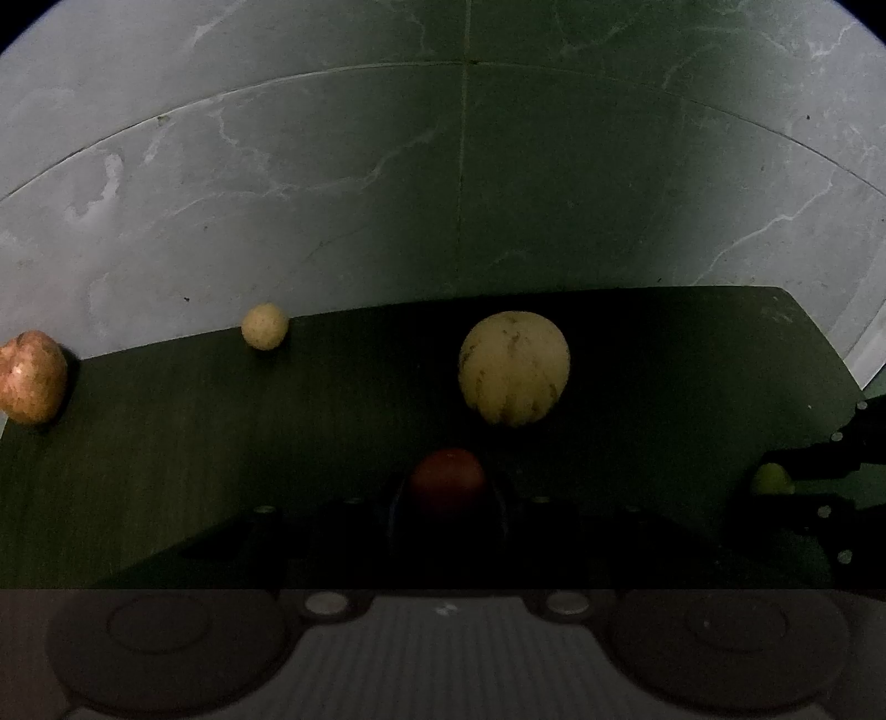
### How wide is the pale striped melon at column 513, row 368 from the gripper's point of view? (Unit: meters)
Roughly 0.049 m.

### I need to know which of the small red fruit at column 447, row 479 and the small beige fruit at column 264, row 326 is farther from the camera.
The small beige fruit.

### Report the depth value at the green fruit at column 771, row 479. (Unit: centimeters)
Roughly 15.2 cm.

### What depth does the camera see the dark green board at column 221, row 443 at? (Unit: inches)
Roughly 7.3 in.

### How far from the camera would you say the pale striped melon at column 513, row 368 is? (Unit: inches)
Roughly 6.5 in.

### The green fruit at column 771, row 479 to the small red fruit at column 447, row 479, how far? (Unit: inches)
Roughly 6.3 in.

